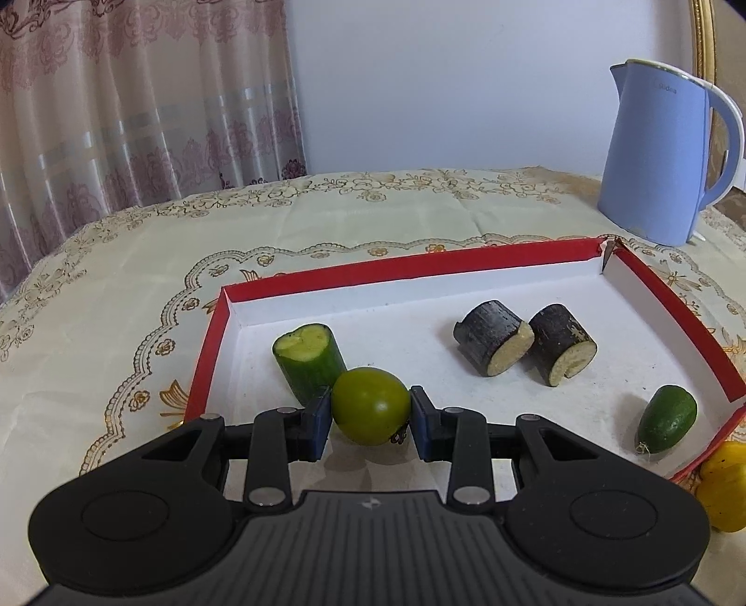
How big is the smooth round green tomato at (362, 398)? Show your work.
Actual size ≈ 3.2 cm
Edges: (339, 375), (396, 431)
Size in pixels = √((396 - 339)² + (431 - 375)²) = 80 px
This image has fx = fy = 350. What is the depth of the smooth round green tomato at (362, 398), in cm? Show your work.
Distance from the camera = focal length × actual size / size in pixels = 350 × 3.2 / 80 = 14.0 cm
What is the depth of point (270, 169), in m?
1.097
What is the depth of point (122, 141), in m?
0.628
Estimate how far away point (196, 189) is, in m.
0.827
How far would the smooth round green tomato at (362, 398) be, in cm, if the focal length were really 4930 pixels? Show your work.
Distance from the camera = focal length × actual size / size in pixels = 4930 × 3.2 / 80 = 197.2 cm
